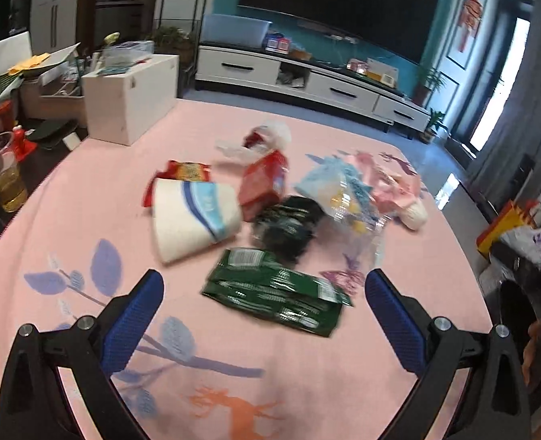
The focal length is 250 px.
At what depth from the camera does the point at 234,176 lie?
0.340m

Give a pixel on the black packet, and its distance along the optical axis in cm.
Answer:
(287, 227), 23.5 cm

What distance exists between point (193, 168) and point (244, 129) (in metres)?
0.198

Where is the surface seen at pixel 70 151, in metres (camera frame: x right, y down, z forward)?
(-0.326, -0.105, 0.294)

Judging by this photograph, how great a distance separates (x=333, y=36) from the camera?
155.5 centimetres

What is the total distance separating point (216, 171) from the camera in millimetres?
339

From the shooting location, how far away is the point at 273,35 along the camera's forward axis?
144.2 centimetres

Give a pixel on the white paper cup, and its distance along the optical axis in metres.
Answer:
[192, 221], 0.225 metres

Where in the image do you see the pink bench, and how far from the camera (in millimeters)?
(293, 398), 164 millimeters

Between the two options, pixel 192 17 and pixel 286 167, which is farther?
pixel 192 17

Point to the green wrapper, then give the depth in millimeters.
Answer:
(276, 291), 211 millimeters

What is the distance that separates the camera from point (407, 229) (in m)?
0.349

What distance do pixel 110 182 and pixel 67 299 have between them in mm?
171

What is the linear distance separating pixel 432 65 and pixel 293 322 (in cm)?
260.9

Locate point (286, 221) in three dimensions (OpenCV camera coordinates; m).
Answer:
(0.016, 0.001, 0.241)

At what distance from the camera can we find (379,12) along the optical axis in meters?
1.337

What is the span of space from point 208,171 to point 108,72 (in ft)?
0.752

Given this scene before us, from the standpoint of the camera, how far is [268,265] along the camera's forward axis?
0.218 meters

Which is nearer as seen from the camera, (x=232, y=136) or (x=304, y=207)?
(x=304, y=207)

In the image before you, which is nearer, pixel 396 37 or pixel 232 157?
pixel 232 157

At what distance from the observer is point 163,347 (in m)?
0.170
